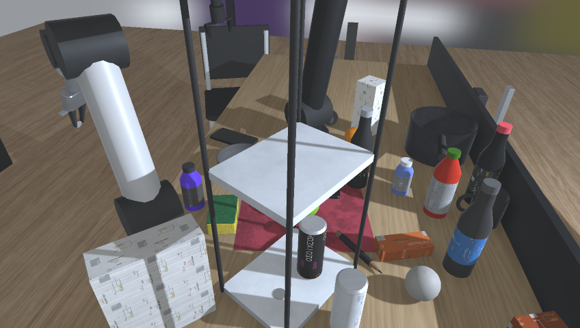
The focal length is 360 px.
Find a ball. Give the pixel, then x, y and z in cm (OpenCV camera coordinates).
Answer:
(423, 283), at (25.1, 22.5, 67.9)

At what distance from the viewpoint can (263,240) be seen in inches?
33.04

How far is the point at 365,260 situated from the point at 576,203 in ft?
6.89

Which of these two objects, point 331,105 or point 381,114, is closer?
point 381,114

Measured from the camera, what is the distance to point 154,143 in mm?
2652

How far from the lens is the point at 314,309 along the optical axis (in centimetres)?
67.9

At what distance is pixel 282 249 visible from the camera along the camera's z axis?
79.7 centimetres

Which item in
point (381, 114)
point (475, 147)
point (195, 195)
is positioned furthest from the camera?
point (475, 147)

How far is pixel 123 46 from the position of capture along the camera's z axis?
584mm

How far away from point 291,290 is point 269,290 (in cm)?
4.3

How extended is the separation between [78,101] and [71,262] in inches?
43.43

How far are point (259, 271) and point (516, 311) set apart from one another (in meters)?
0.51

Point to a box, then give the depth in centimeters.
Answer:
[403,246], 78.9 centimeters

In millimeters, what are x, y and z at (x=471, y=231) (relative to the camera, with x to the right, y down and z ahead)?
(350, 131, 693)

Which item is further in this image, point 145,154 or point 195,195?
point 195,195

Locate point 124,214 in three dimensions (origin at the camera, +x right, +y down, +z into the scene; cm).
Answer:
(-28.4, 8.8, 61.9)

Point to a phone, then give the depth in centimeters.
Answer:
[232, 137], 121.5 centimeters

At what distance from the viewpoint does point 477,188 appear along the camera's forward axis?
89.3cm

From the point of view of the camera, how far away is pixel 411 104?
1.48 meters

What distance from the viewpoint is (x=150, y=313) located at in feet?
1.95
